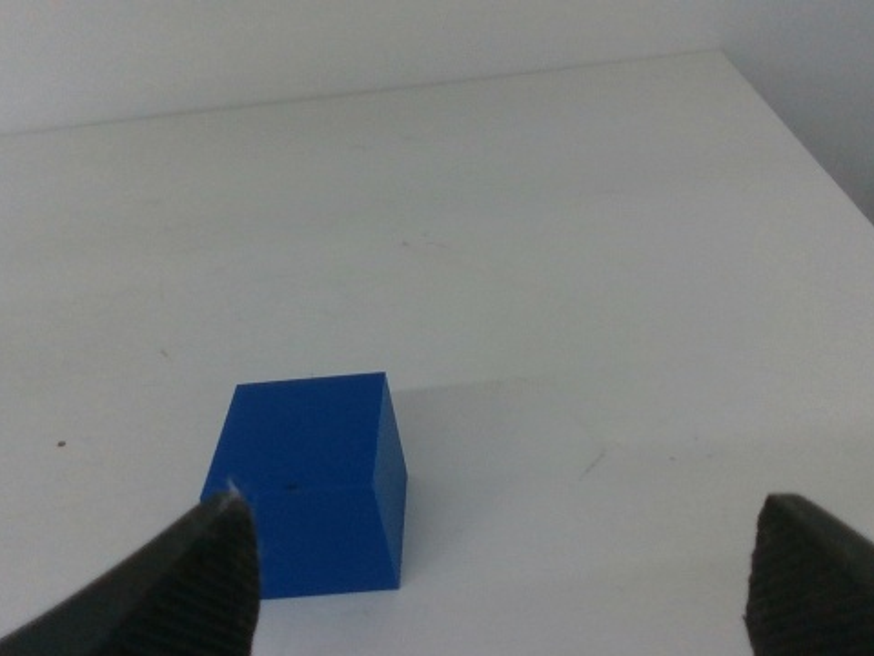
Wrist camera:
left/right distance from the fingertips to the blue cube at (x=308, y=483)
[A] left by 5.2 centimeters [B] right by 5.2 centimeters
[A]
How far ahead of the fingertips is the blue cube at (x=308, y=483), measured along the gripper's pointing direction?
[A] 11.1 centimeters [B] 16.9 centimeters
[A]
